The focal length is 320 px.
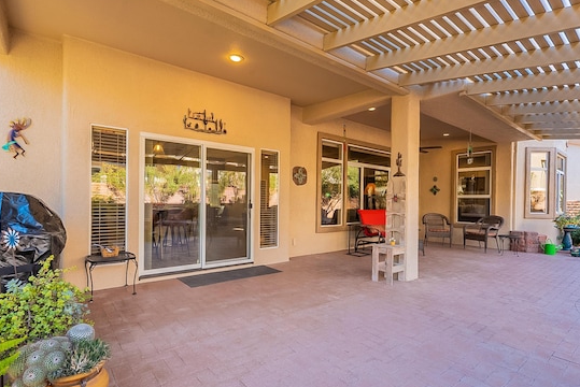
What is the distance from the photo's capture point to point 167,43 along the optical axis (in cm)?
413

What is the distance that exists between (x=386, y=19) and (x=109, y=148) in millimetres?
3805

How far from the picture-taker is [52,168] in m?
4.18

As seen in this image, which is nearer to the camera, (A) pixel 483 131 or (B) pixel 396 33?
(B) pixel 396 33

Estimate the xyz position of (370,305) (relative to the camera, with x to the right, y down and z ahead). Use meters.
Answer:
(0.96, 1.34, 3.73)

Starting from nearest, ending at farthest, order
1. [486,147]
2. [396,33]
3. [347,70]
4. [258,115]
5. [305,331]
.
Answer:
1. [305,331]
2. [396,33]
3. [347,70]
4. [258,115]
5. [486,147]

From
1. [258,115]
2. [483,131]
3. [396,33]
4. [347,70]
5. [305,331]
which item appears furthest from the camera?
[483,131]

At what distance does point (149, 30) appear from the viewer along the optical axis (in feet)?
12.5

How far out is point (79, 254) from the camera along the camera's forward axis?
4.10m

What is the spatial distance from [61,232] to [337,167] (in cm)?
585

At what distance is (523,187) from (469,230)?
69.8 inches

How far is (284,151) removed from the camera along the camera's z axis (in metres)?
6.25

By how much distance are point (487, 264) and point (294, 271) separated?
13.1 feet

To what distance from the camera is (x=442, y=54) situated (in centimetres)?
366

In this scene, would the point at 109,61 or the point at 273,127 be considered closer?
the point at 109,61

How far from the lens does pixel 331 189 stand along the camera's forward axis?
763cm

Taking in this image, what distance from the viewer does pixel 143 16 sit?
351 cm

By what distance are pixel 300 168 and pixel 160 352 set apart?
4.93 m

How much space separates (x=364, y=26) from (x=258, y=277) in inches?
146

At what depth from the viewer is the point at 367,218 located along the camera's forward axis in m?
7.47

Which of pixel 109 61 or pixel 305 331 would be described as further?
pixel 109 61

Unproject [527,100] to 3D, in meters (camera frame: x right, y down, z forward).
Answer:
(3.72, -1.45, 4.97)

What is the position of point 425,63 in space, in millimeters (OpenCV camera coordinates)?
(1839, -1750, 4340)
